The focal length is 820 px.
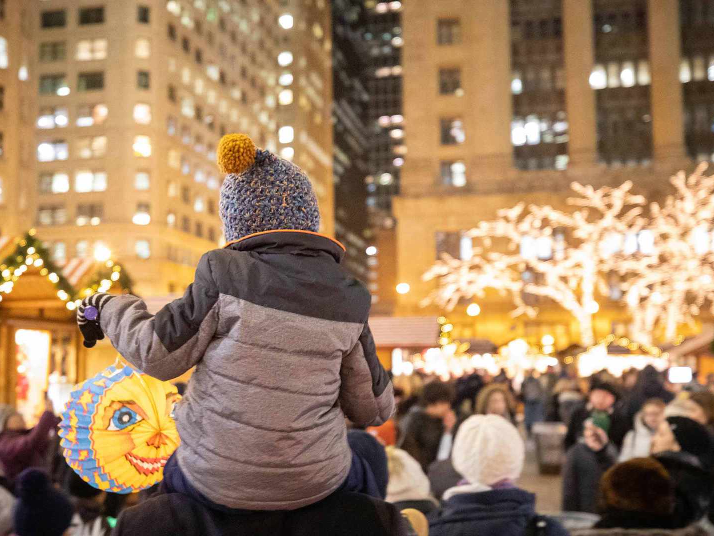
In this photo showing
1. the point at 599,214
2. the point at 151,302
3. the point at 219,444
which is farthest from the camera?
the point at 599,214

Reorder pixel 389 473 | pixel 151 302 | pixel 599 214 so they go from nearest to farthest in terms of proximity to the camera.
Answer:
pixel 389 473 → pixel 151 302 → pixel 599 214

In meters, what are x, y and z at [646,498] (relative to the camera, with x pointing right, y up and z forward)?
(1.33, -1.06, 3.78)

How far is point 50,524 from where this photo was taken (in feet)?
14.6

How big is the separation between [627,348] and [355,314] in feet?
86.4

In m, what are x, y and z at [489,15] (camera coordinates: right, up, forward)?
(8.66, 16.42, 53.62)

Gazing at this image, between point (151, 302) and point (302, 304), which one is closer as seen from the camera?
point (302, 304)

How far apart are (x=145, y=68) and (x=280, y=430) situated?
2978 inches

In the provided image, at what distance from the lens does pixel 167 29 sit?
75.1m

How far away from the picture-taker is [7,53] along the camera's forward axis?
216ft

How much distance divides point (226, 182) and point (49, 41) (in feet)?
264

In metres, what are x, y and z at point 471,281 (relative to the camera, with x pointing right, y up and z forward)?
(6.92, -0.83, 49.77)

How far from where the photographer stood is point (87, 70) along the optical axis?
73.7 m

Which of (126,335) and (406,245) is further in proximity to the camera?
(406,245)

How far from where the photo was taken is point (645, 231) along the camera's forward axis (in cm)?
4386

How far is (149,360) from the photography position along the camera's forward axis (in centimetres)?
212

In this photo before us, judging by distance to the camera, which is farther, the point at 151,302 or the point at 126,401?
the point at 151,302

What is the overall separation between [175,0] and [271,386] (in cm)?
8098

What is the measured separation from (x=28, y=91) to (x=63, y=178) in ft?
26.2

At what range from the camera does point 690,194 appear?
34925 mm

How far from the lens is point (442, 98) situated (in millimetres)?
53932

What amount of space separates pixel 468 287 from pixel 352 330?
46.1 m

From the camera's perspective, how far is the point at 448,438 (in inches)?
323
